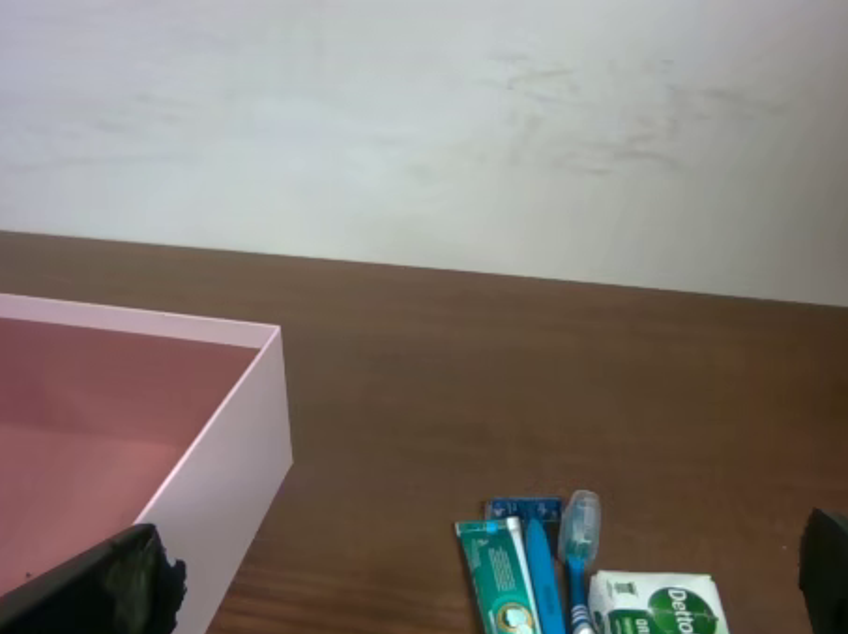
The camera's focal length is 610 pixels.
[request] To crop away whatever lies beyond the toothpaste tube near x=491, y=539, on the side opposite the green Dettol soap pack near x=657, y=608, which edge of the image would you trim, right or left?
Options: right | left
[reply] left
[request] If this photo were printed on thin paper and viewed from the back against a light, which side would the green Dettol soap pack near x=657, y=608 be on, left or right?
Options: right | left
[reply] left
